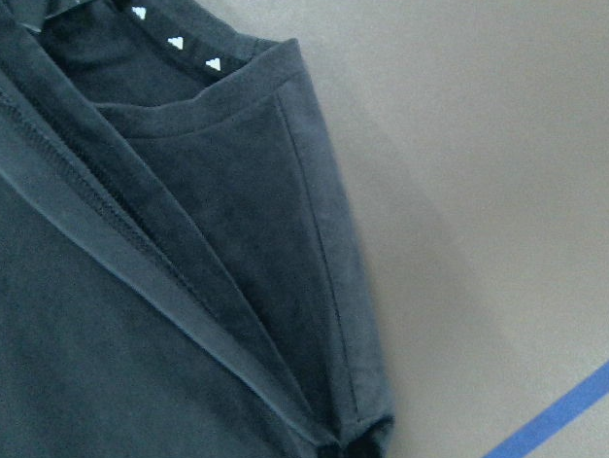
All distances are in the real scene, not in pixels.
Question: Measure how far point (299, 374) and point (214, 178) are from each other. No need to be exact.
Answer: ~4 in

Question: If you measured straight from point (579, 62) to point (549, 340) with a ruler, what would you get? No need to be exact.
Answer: ~5 in

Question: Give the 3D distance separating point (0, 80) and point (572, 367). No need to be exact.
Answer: ~11 in

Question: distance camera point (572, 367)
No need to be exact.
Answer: ~7 in

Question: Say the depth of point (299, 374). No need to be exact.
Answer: ~7 in

